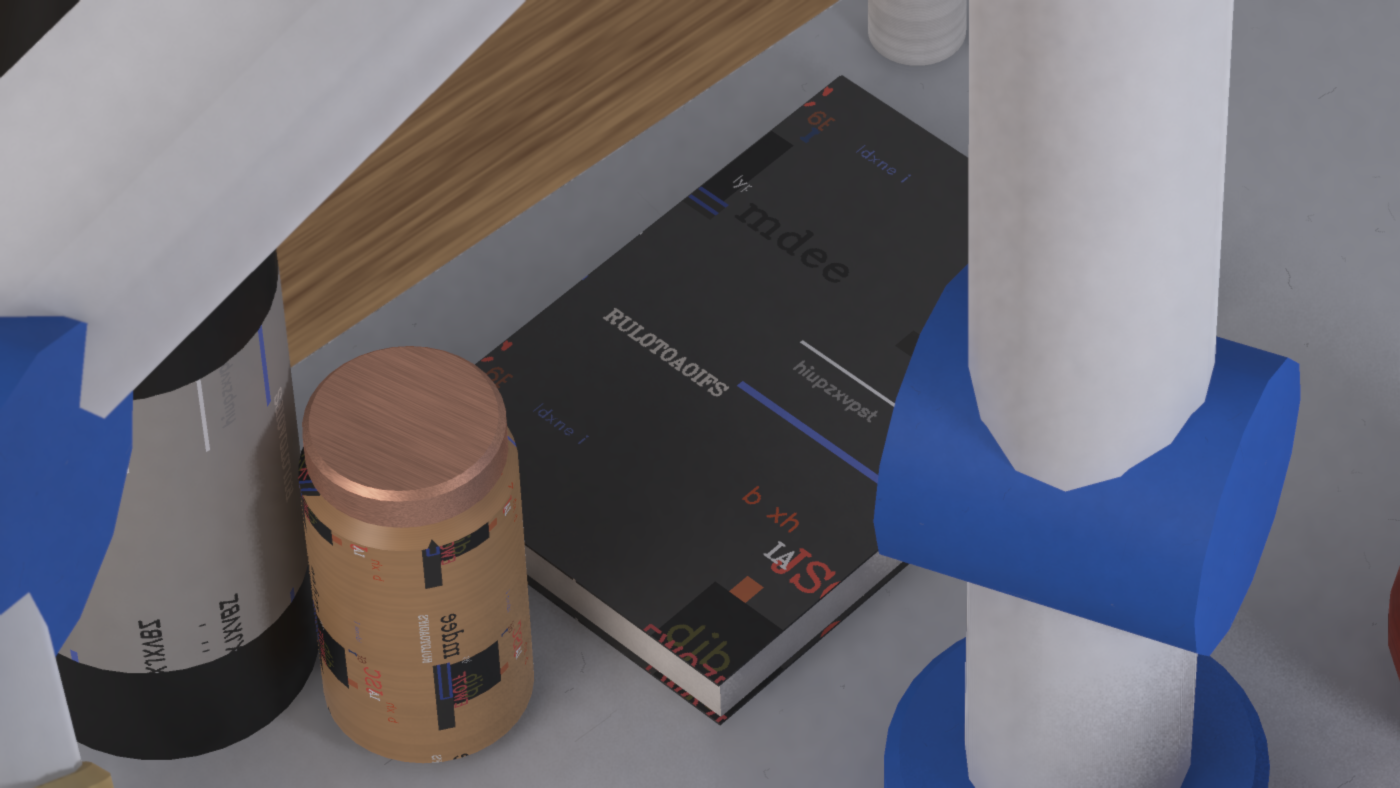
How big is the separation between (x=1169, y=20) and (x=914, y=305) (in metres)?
0.398

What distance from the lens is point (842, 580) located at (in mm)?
1673

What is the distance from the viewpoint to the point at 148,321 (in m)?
1.132

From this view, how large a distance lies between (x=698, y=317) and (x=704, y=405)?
35 millimetres

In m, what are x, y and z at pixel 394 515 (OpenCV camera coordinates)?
(-0.082, 0.033, 1.571)

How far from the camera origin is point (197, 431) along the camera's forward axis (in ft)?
5.122

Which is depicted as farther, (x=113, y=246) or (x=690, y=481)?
(x=690, y=481)

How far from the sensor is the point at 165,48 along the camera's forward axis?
1.127m

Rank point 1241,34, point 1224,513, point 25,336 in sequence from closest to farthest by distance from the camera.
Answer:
point 25,336 < point 1224,513 < point 1241,34

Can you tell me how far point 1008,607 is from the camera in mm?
1527

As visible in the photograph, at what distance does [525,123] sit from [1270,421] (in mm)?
1404

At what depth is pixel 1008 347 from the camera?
144.8 cm

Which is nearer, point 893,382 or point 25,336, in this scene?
point 25,336

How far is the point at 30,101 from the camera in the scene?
1.129m

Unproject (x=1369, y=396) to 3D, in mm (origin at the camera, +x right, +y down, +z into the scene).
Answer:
(198, 1, 1738)

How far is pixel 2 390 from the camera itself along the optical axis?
1.098 metres

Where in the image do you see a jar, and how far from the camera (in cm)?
[416, 554], 158.0 cm

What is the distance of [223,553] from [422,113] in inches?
50.89
